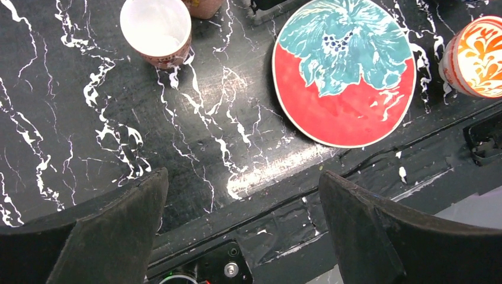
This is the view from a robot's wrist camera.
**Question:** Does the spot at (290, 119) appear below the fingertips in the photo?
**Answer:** No.

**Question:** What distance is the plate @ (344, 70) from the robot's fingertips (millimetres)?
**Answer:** 293 mm.

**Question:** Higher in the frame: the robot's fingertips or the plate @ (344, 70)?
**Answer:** The plate @ (344, 70).

